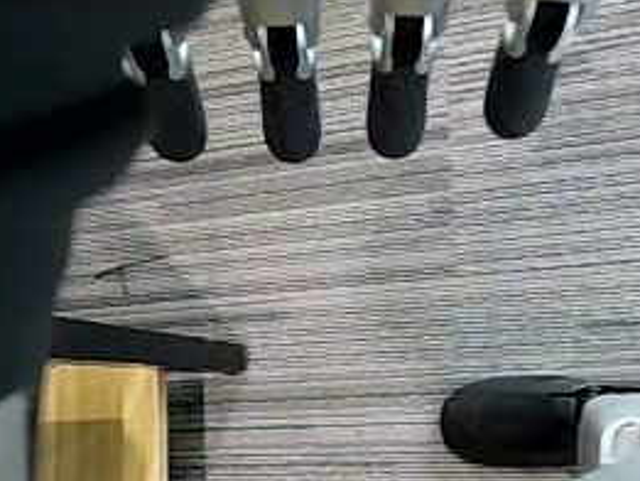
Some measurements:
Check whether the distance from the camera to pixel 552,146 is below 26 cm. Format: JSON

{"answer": false}

